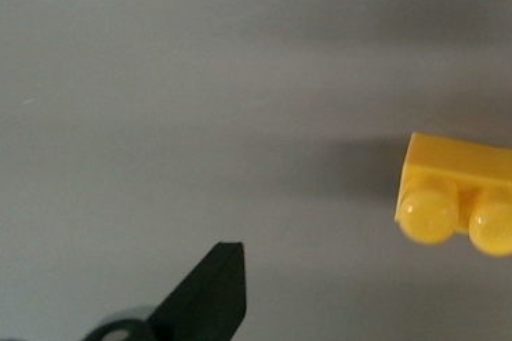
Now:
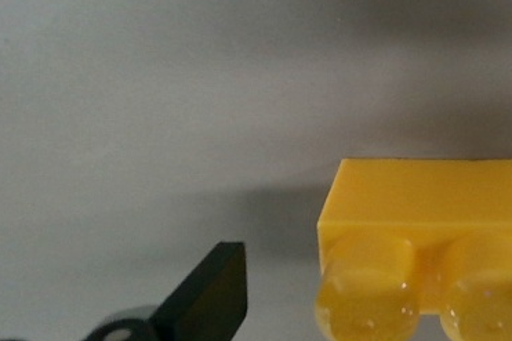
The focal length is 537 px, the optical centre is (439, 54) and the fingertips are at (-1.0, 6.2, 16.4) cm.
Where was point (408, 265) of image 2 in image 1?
[454, 197]
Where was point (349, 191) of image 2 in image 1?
[420, 151]
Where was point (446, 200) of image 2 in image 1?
[478, 166]
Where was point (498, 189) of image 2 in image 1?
[509, 165]
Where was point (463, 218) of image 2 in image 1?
[487, 177]
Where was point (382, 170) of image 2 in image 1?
[439, 142]
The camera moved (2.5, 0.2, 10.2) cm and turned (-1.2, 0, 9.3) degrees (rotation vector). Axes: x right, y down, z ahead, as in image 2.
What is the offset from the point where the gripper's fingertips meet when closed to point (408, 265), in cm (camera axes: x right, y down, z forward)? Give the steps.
Same point in image 1: (454, 197)
Lens distortion: small
With the camera's turn undone = (454, 197) rotated by (1.2, 0, -9.3) degrees = (476, 181)
Disparity in y = 181 - 265 = -84 px
Pixels from centre = 181 - 54 = 127 px
Depth = (focal length * move down - pixels from centre * move ahead) / disparity = (537 * 0.2 - 127 * 10.2) / (-84) = (107.4 - 1295.4) / (-84) = -1188 / (-84) = 14.1 cm
Right of the camera = (x - centre x) * depth / focal length = (408 - 439) * 14.1 / 537 = -0.8 cm
Down from the camera = (y - centre y) * depth / focal length = (265 - 54) * 14.1 / 537 = 5.5 cm
From the fingertips = (right, down, depth) - fingertips = (-0.8, 5.5, 14.1) - (-1.0, 6.2, 16.4) = (0.2, -0.7, -2.3) cm
Between the fingers? yes
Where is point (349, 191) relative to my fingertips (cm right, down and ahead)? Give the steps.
Same point in image 1: (420, 151)
Lens distortion: small
With the camera's turn undone = (420, 151) rotated by (1.2, 0, -9.3) degrees = (435, 141)
Disparity in x = 435 - 349 = 86 px
Pixels from centre = 435 - 439 = -4 px
Depth = (focal length * move right - pixels from centre * move ahead) / disparity = (537 * 2.5 - (-4) * 10.2) / 86 = (1342.5 - (-40.8)) / 86 = 1383.3 / 86 = 16.1 cm
Right of the camera = (x - centre x) * depth / focal length = (349 - 439) * 16.1 / 537 = -2.7 cm
Down from the camera = (y - centre y) * depth / focal length = (191 - 54) * 16.1 / 537 = 4.1 cm
From the fingertips = (right, down, depth) - fingertips = (-2.7, 4.1, 16.1) - (-1.0, 6.2, 16.4) = (-1.7, -2.1, -0.3) cm
Between the fingers? no
